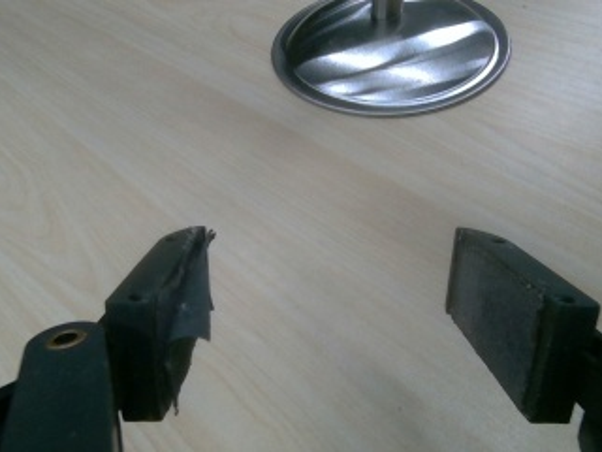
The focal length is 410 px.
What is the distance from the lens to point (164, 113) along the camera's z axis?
0.25 m

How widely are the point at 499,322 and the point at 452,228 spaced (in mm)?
102

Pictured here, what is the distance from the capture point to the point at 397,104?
0.733 ft

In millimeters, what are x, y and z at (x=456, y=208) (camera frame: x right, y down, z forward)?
(69, -8, 184)

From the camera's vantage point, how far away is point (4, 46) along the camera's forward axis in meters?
0.32

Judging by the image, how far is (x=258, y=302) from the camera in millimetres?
167

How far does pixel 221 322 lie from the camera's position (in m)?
0.16

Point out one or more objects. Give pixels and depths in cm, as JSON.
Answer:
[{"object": "round base dish", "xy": [392, 51], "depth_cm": 24.5}]

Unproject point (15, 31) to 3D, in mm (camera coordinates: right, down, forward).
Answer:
(-239, -164, 335)

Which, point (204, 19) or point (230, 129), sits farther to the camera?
point (204, 19)

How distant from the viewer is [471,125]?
0.700 ft

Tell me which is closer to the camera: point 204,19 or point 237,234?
point 237,234

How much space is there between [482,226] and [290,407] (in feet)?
0.36

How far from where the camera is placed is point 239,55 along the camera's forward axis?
0.899ft

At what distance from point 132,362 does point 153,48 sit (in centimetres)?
28.3

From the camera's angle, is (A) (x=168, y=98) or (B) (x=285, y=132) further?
(A) (x=168, y=98)

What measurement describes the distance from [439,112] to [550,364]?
0.18m

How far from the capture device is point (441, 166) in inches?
7.85
